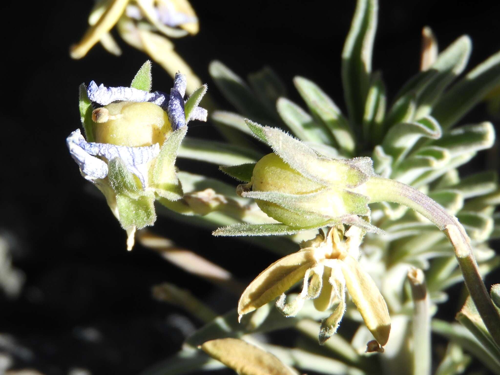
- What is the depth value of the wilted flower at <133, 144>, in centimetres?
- I'd say 5.1 centimetres.
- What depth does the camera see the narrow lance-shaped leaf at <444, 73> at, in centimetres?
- Depth: 6.7 centimetres.
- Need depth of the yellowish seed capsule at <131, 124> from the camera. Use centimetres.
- I'd say 5.0 centimetres.
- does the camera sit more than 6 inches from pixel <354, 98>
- nope
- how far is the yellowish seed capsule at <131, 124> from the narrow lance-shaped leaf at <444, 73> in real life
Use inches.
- ~1.2 inches
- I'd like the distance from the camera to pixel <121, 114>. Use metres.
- Around 0.050 metres.
